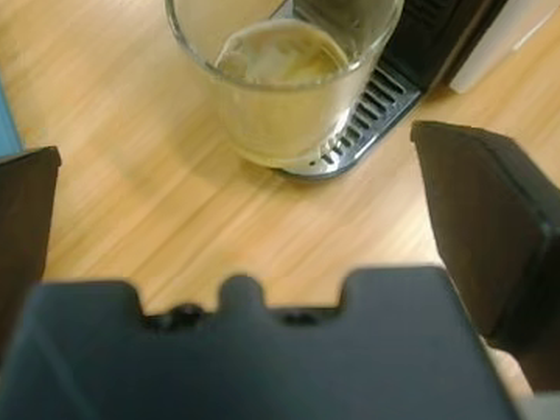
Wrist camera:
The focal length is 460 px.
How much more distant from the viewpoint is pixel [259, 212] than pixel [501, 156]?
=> 13.5 centimetres.
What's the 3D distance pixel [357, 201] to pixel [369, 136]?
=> 3.3 centimetres.
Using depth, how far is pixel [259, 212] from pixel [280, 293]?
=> 4.0 centimetres.
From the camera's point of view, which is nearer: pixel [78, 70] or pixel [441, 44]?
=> Pixel [441, 44].
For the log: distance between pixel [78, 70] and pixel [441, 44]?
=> 18.6 centimetres.
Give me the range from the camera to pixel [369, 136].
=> 21.3 centimetres.
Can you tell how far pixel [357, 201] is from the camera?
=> 22.9 centimetres.
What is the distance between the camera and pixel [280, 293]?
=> 21.9 centimetres.
